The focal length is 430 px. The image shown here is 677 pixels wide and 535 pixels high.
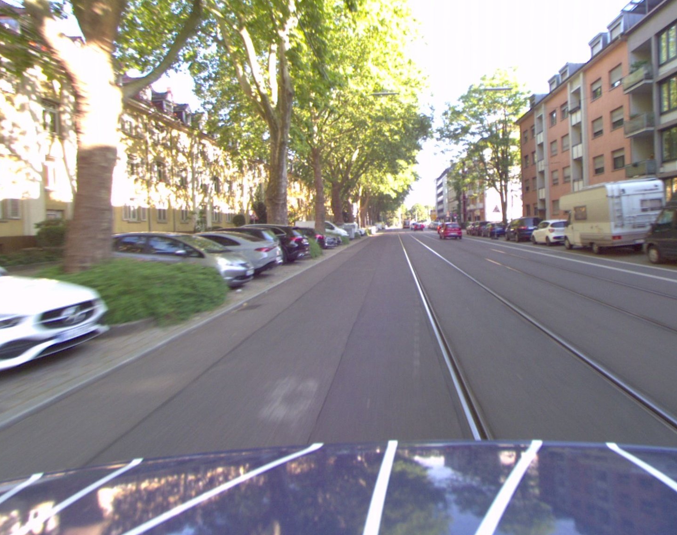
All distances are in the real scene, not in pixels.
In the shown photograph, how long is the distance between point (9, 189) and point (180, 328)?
61.6 feet

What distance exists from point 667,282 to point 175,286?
1096 cm

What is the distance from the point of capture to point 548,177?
3966 centimetres

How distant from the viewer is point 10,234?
21.7 metres

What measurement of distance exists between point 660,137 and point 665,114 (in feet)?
4.14

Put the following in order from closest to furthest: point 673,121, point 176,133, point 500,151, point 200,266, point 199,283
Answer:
point 199,283
point 200,266
point 673,121
point 176,133
point 500,151

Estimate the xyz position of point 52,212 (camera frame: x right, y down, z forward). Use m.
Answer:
(-14.50, -3.04, 24.09)

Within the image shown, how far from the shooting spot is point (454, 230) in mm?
34779

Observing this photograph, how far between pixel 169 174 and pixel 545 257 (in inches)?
1146

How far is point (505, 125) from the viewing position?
45201 millimetres

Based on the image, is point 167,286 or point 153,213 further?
point 153,213

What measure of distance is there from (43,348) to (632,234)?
17675mm

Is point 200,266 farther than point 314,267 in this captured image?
No

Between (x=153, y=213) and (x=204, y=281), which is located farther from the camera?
(x=153, y=213)

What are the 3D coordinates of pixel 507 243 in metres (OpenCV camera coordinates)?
(10.93, -1.54, 25.84)

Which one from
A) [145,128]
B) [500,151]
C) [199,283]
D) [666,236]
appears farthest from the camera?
[500,151]

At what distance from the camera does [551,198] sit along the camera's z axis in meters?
39.3

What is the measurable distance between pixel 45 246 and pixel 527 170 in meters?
44.6

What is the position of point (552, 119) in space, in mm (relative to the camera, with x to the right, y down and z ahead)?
(21239, -14556, 38319)

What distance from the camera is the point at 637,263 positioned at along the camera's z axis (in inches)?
533

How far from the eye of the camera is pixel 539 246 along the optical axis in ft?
75.7

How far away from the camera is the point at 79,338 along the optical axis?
568cm

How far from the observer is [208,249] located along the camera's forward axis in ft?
39.0
